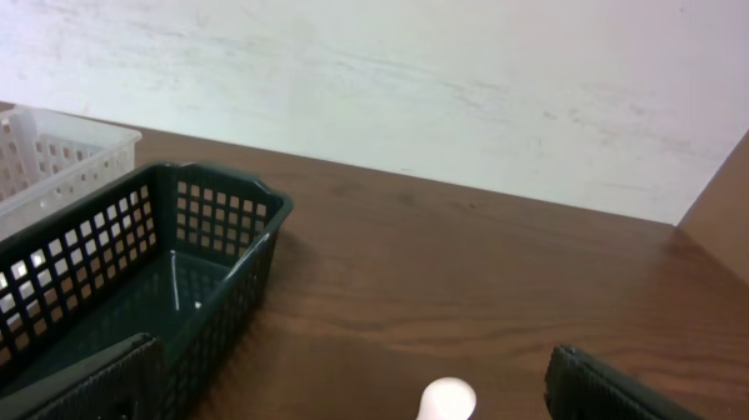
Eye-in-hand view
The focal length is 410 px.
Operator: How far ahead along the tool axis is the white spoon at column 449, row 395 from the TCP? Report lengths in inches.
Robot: 5.5 in.
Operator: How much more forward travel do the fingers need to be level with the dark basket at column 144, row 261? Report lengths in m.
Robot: 0.228 m.
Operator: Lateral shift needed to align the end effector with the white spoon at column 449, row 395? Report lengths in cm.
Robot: Right: 6.8 cm.
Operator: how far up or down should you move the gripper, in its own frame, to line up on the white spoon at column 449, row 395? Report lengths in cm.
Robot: Down: 16.1 cm.
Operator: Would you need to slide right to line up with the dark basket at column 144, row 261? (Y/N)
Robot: N.
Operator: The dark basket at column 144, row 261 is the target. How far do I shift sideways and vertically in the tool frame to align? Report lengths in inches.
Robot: Left: 7.1 in and down: 4.1 in.
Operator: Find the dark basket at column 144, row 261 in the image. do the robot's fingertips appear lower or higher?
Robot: Lower.
